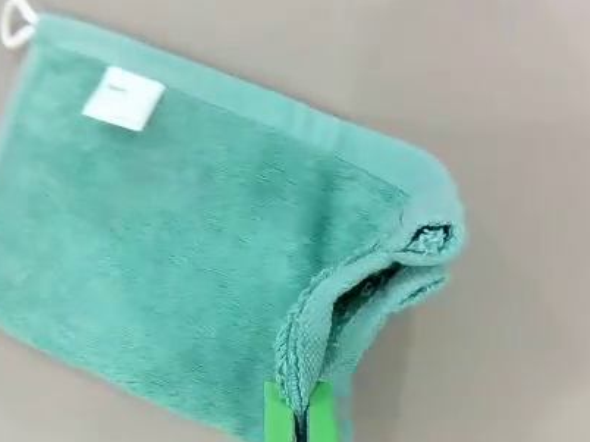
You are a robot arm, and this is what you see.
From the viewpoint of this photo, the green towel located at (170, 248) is 27.2 centimetres away.
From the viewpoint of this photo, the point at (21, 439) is 27.8 centimetres away.
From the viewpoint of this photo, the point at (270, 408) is 12.8 centimetres away.
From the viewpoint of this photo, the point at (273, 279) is 27.2 centimetres away.
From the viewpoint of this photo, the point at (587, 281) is 27.5 centimetres away.
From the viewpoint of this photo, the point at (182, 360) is 27.5 centimetres away.
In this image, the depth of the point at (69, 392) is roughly 27.7 centimetres.
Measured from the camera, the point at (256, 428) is 27.7 centimetres away.
